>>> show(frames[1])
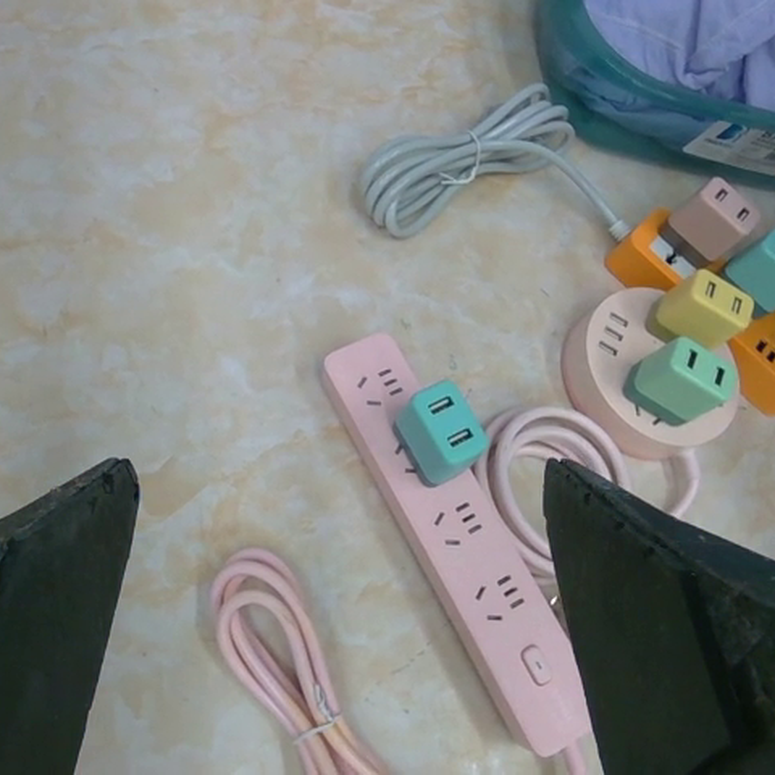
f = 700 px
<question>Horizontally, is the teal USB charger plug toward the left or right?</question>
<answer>Right</answer>
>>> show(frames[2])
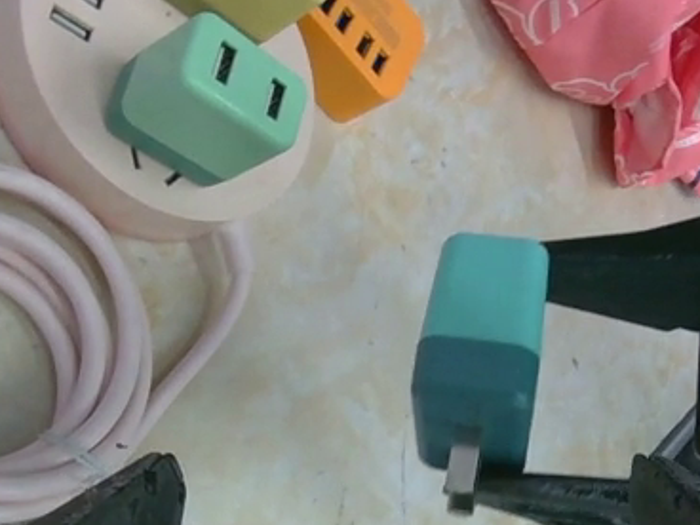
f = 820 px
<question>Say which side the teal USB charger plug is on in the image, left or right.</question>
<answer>Left</answer>
